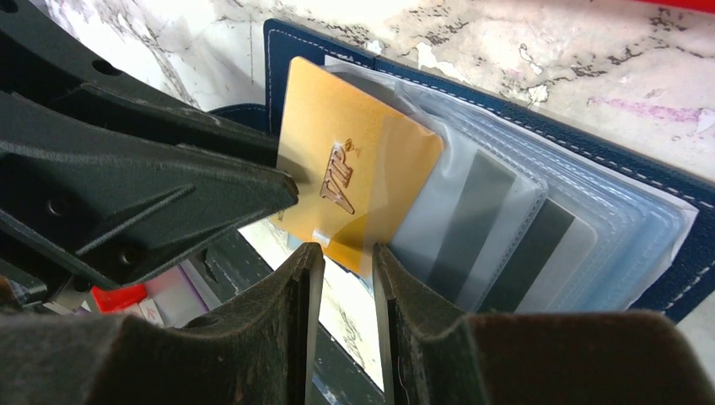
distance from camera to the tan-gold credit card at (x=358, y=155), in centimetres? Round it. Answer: roughly 13 cm
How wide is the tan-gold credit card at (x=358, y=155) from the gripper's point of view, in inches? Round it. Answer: roughly 2 in
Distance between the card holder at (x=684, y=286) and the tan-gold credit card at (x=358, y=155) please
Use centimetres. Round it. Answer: roughly 10 cm
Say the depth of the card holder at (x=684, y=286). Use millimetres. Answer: roughly 87 mm
